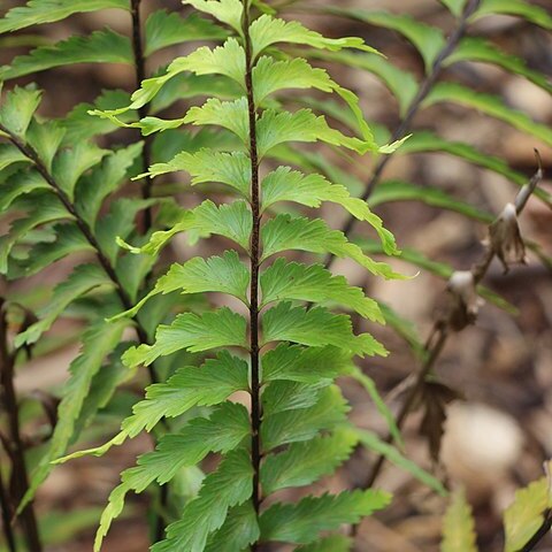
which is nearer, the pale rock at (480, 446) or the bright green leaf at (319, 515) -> bright green leaf
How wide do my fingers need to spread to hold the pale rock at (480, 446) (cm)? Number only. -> 4.7
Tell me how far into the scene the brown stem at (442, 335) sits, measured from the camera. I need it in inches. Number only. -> 22.9
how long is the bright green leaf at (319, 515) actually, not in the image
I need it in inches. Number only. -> 1.9
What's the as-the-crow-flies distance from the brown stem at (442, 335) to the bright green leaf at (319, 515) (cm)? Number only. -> 9.2
